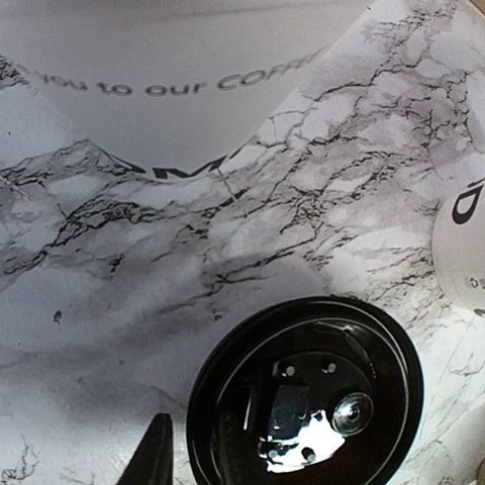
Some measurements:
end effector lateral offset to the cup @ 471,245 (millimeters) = 109 to the right
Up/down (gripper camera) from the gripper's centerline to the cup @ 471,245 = up
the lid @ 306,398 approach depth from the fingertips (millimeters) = 10
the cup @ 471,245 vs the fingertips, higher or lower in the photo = higher
